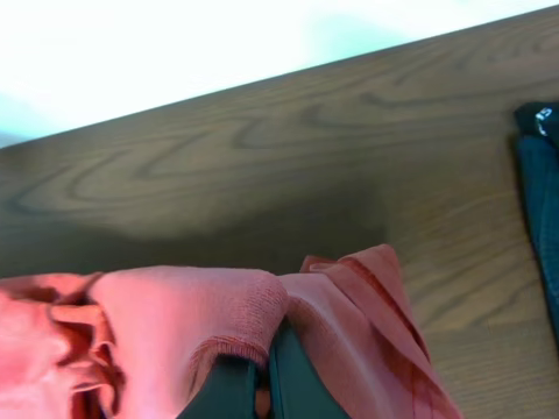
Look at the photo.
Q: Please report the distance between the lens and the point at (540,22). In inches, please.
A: Estimated at 18.5 in.
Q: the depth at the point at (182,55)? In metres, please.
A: The camera is 0.460 m from the point at (182,55).
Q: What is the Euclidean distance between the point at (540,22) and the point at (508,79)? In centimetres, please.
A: Roughly 9.5 cm.
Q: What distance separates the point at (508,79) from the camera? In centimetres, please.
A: Somewhere near 44.6 cm.
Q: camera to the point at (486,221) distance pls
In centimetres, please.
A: Its depth is about 38.6 cm.
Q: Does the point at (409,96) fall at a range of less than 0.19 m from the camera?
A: No.
